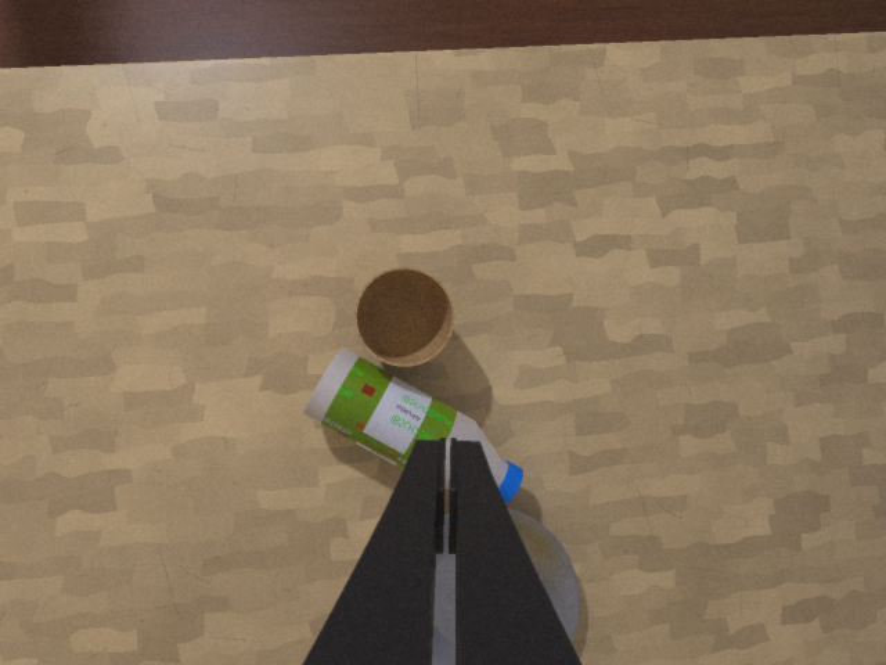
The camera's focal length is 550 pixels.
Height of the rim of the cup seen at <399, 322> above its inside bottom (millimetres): 57 mm
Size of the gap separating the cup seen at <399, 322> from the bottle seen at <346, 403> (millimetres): 7 mm
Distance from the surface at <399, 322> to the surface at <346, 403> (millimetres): 91 mm
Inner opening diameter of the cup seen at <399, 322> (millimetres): 70 mm
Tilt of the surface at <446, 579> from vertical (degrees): 90 deg
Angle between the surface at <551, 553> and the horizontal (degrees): 31 deg
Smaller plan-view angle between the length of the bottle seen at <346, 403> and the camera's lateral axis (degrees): 29 deg
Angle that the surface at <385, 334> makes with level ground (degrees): 0 deg
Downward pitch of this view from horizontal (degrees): 84 deg
